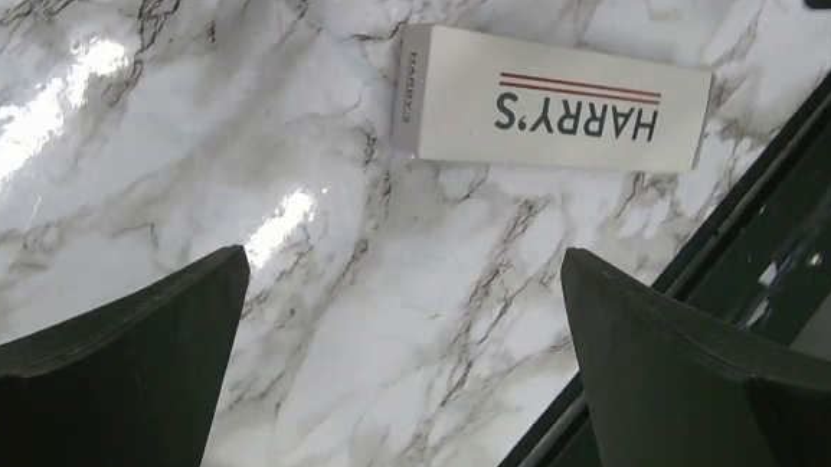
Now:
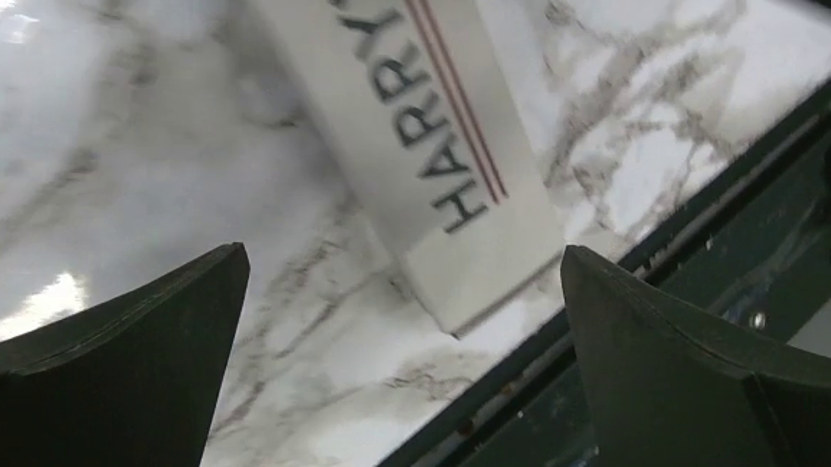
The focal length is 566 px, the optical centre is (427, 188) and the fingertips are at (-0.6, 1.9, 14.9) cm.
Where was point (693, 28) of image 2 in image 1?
[719, 61]
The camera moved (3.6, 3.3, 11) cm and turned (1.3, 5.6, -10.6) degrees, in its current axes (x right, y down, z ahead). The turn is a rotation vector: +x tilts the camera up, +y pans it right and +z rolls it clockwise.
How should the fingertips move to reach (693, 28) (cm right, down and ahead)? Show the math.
Same point in image 1: (719, 61)
Lens distortion: small
With the camera's turn undone = (719, 61) rotated by (-1.3, -5.6, 10.6) degrees = (667, 128)
Parallax in y = 128 - 28 = 100 px
Pixels from centre = 128 - 188 = -60 px
Depth = (focal length × move down - pixels from centre × move ahead) / parallax = (566 × 3.3 - (-60) × 11) / 100 = (1867.8 - (-660)) / 100 = 2527.8 / 100 = 25.3 cm
Right of the camera = (x - centre x) × depth / focal length = (693 - 427) × 25.3 / 566 = 11.9 cm
Down from the camera = (y - centre y) × depth / focal length = (28 - 188) × 25.3 / 566 = -7.2 cm
Offset = (right, down, depth) - fingertips = (11.9, -7.2, 25.3) - (-0.6, 1.9, 14.9) = (12.5, -9.1, 10.4) cm
Is that point where the fingertips would close? no
